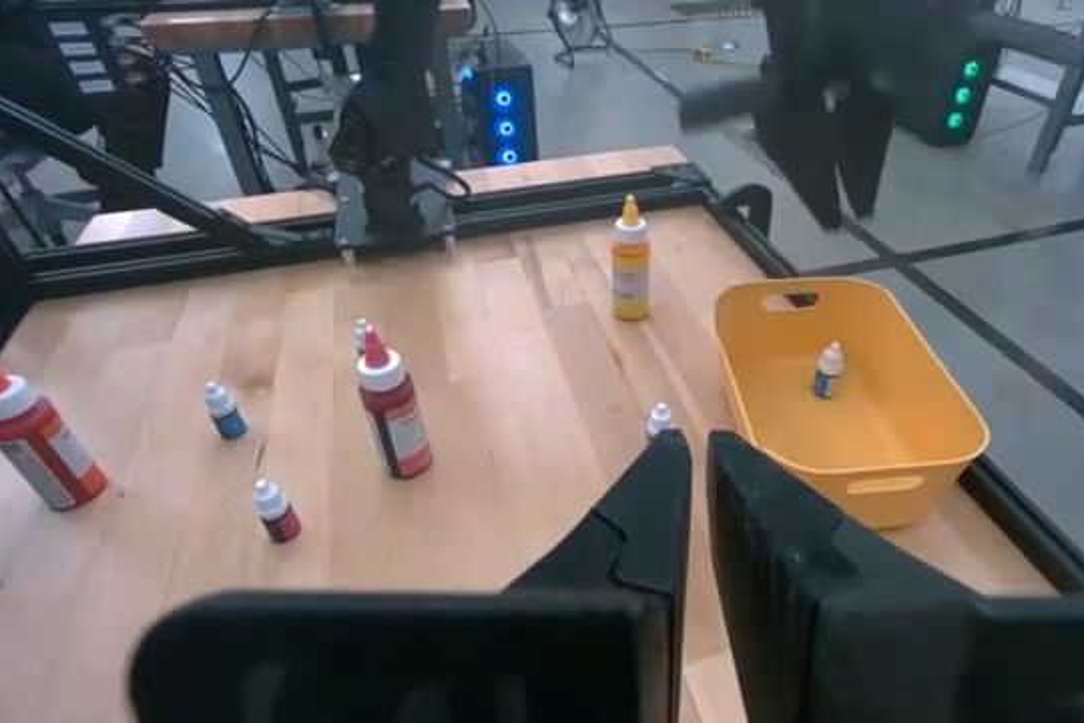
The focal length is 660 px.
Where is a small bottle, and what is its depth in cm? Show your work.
Position in the image: (386, 388)
Endpoints: (365, 410), (415, 394)
Apparent size = √((415 - 365)² + (410 - 394)²) = 52 px
True size ≈ 3.4 cm
Distance = focal length × true size / apparent size = 660 × 3.4 / 52 = 43.2 cm
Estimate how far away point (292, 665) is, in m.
0.037
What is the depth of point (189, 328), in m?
0.614
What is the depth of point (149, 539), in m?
0.428
